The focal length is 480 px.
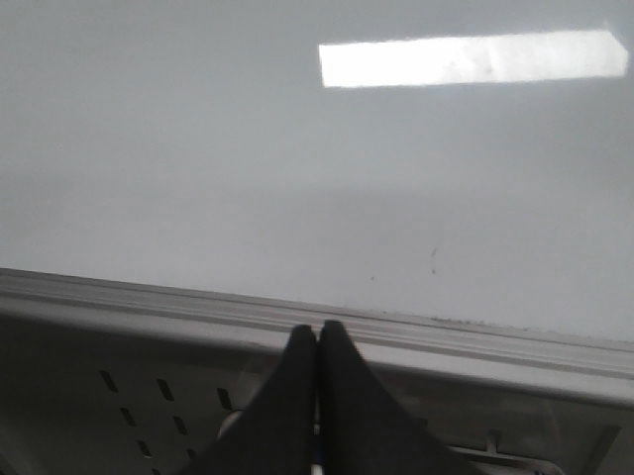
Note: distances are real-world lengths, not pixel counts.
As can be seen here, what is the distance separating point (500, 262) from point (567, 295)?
0.028 metres

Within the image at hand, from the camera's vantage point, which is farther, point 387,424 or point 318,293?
point 318,293

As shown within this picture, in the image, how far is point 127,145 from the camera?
0.684 ft

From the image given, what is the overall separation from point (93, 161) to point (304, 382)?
166 millimetres

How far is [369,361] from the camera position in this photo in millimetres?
205

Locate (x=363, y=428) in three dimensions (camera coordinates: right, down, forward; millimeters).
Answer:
(6, 30, 71)

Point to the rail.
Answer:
(150, 298)

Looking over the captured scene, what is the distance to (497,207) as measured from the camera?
7.42 inches

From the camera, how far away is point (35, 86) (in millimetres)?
218

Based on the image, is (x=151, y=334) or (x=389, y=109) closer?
(x=389, y=109)

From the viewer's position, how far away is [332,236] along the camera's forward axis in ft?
0.637

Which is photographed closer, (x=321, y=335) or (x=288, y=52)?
(x=321, y=335)

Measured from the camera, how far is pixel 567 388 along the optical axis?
0.659ft

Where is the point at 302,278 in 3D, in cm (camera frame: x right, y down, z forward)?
(-0.7, 2.1, 19.4)

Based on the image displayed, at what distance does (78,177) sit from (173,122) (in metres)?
0.048

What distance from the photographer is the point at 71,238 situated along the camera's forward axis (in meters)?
0.209

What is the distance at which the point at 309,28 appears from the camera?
19.9 cm

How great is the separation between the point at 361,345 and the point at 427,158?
0.271ft
